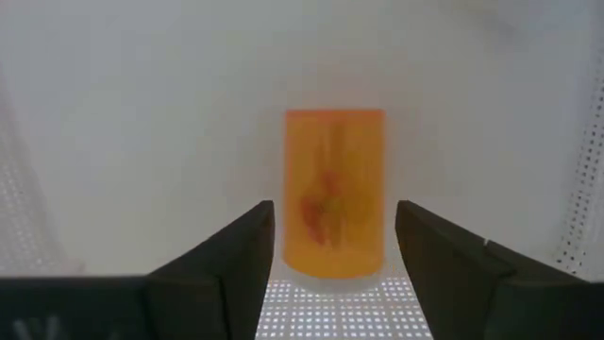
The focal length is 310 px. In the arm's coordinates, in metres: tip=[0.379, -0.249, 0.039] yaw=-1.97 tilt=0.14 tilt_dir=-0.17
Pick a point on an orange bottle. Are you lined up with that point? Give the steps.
Orange bottle: pixel (336, 192)
Spot straight below the gripper: (327, 194)
Gap right in the image ≈ 0.004 m
Gap up in the image ≈ 0.001 m
Image right, in the arm's axes = (cos(yaw), sin(yaw)) = (cos(-1.97), sin(-1.97)) = (-0.389, -0.921)
Image up, in the arm's axes = (-sin(yaw), cos(yaw)) = (0.921, -0.389)
Move = gap right × image right + gap up × image up = 0.004 × (-0.389, -0.921) + 0.001 × (0.921, -0.389) = (-0.001, -0.004) m
Goal = tip + move = (0.379, -0.249) + (-0.001, -0.004) = (0.378, -0.253) m
Length of the move = √((-0.001)² + (-0.004)²) = 0.004 m
Lined up (within 0.02 m)? 0.004 < 0.02, so yes
